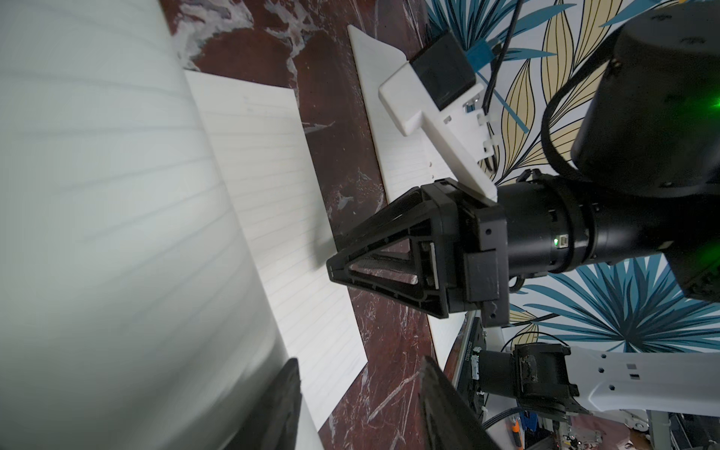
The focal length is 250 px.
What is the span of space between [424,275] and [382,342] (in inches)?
4.60

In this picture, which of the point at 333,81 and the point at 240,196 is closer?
the point at 240,196

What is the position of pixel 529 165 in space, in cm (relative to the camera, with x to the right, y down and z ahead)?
(39.2, -12.6, 57.6)

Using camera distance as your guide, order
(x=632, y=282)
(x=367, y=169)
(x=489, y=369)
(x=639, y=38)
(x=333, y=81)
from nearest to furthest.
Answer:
(x=639, y=38) < (x=333, y=81) < (x=367, y=169) < (x=489, y=369) < (x=632, y=282)

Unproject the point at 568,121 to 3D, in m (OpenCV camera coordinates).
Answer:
(0.433, -0.198, 0.517)

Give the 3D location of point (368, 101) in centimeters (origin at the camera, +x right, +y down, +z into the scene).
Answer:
(1.1, -12.4, 27.3)

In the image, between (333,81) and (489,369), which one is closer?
(333,81)

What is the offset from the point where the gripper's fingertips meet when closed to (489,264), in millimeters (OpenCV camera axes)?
(67, -31, 34)

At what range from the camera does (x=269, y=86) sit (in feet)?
0.563

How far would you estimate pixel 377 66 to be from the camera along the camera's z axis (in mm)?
299

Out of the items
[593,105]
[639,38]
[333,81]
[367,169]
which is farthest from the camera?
[367,169]

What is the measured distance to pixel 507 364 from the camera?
1.341 feet

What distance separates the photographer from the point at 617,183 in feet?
0.427

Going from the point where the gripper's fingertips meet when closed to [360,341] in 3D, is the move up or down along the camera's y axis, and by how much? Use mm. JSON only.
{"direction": "down", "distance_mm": 43}

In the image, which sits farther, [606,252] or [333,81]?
[333,81]

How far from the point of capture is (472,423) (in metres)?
0.064

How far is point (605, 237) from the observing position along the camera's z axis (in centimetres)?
14.4

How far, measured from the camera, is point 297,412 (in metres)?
0.088

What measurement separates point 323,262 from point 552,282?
0.684 metres

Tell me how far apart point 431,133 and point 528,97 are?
54.7cm

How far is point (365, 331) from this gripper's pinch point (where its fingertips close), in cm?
13.3

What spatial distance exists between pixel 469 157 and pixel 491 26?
1.880 feet

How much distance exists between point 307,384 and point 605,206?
20.8 centimetres

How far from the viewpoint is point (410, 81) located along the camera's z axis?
139mm

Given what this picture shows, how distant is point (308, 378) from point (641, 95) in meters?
0.220

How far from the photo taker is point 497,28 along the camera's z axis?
1.736 feet

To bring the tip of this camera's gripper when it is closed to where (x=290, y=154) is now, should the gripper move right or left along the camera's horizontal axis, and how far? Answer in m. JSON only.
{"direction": "left", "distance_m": 0.049}
